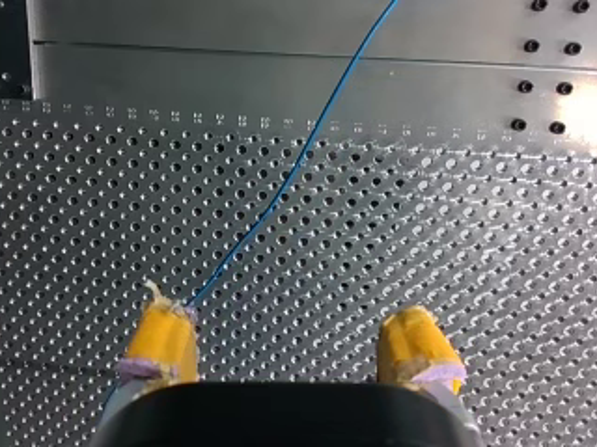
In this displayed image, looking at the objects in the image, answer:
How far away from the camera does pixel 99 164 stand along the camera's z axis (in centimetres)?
51.1

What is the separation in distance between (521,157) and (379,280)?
0.158 metres

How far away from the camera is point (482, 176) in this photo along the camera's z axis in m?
0.477

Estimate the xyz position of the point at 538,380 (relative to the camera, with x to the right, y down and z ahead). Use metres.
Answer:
(0.219, 0.144, 0.520)

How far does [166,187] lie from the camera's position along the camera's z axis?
20.07 inches

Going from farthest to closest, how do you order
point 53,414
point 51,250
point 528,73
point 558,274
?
point 53,414 → point 51,250 → point 558,274 → point 528,73

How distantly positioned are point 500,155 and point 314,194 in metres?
0.157

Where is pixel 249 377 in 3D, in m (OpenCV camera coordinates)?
(-0.049, 0.153, 0.554)

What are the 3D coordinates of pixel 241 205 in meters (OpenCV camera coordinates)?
(-0.052, -0.016, 0.506)

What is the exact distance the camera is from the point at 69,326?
1.838 ft

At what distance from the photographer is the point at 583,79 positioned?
44.9cm

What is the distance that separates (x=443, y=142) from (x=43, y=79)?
35.1cm

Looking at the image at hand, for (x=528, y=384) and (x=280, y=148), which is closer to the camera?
(x=280, y=148)

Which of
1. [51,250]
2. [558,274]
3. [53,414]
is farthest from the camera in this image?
[53,414]

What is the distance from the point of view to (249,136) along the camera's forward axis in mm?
490

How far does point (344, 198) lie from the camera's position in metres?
0.494

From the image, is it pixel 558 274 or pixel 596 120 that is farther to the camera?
pixel 558 274

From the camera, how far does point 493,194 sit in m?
0.480

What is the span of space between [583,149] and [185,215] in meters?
0.340

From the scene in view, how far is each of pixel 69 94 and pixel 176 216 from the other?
0.467 ft

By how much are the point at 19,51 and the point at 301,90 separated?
0.249m

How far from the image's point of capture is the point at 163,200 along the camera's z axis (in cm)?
51.4

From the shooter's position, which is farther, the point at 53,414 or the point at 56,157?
the point at 53,414
